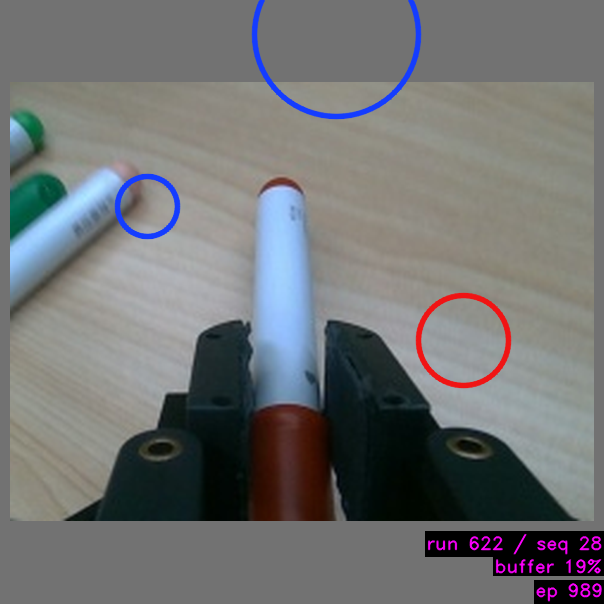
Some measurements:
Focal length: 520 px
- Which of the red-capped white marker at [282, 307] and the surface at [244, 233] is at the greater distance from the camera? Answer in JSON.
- {"value": "surface at [244, 233]"}
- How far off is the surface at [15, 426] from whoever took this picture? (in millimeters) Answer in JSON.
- {"value_mm": 135}
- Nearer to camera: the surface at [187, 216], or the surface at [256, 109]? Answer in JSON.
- {"value": "surface at [187, 216]"}
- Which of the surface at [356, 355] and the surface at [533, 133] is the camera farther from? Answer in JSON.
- {"value": "surface at [533, 133]"}
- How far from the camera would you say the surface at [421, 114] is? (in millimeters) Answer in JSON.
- {"value_mm": 225}
